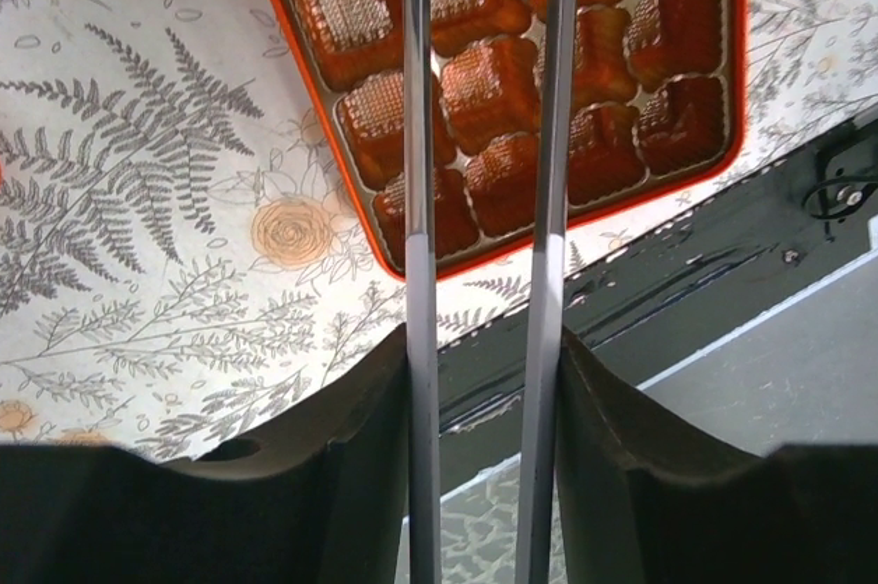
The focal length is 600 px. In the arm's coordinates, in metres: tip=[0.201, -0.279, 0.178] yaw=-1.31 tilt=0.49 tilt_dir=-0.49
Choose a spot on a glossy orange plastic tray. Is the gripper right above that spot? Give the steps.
Glossy orange plastic tray: pixel (657, 127)
Going straight down, the gripper lands at: (383, 156)
Offset right in the image ≈ 0.137 m
Offset up in the image ≈ -0.002 m
Image right, in the arm's axes = (cos(yaw), sin(yaw)) = (cos(-1.31), sin(-1.31)) = (0.258, -0.966)
Image up, in the arm's axes = (-sin(yaw), cos(yaw)) = (0.966, 0.258)
Move = offset right * image right + offset up * image up = 0.137 * (0.258, -0.966) + (-0.002) * (0.966, 0.258) = (0.033, -0.133) m
Target = tip + move = (0.201, -0.279) + (0.033, -0.133) = (0.234, -0.412) m
Distance to move = sqrt(0.033^2 + (-0.133)^2) = 0.137 m
Lined up (within 0.02 m)? 0.137 >= 0.02, so no
